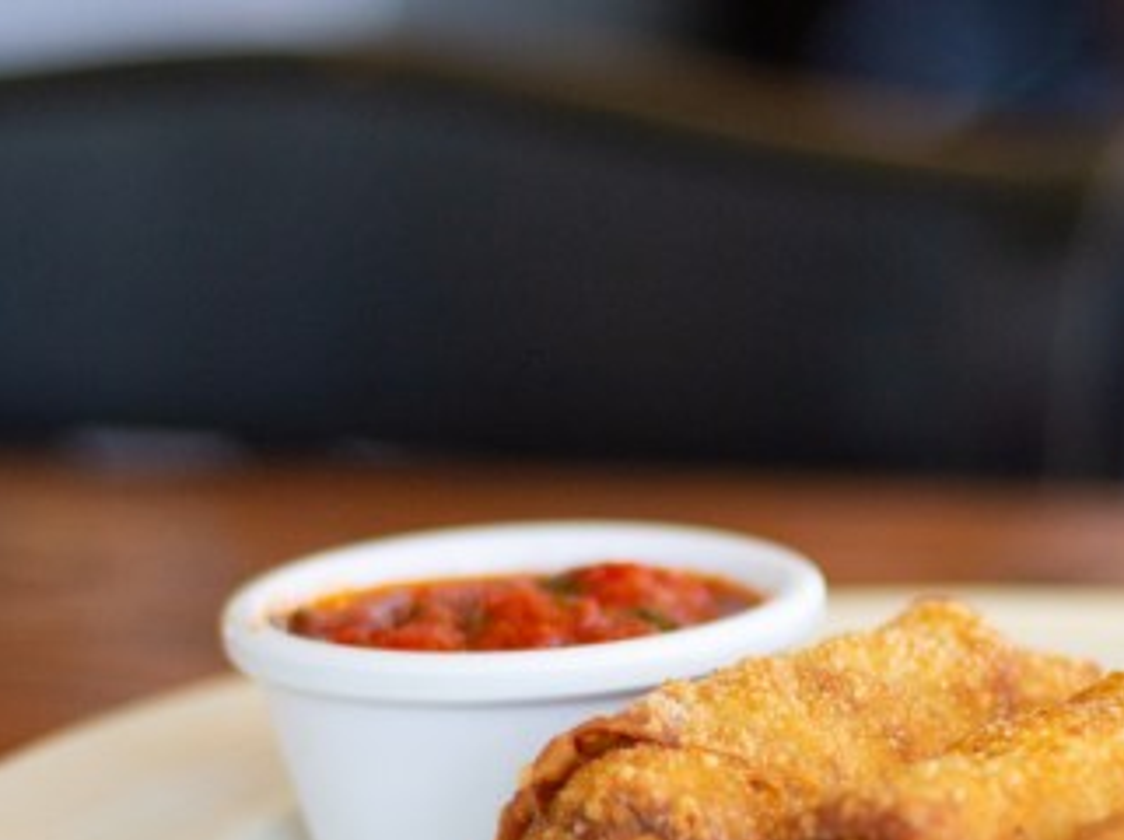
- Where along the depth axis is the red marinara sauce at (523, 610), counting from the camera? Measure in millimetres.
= 500
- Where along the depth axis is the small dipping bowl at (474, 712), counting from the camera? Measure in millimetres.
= 484
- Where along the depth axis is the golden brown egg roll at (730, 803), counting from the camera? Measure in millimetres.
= 440
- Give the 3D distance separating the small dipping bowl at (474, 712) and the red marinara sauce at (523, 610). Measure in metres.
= 0.022
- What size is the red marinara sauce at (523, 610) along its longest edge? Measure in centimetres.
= 6.5
